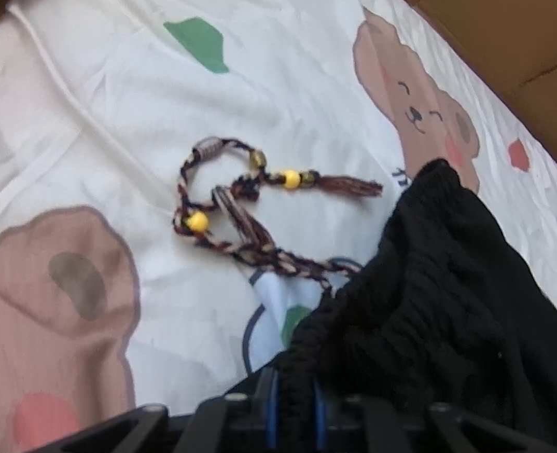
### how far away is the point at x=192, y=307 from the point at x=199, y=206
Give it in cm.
About 5.4 centimeters.

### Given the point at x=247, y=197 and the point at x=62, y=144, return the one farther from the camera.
The point at x=247, y=197.

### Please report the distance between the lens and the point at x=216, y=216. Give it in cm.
About 21.0 centimeters.

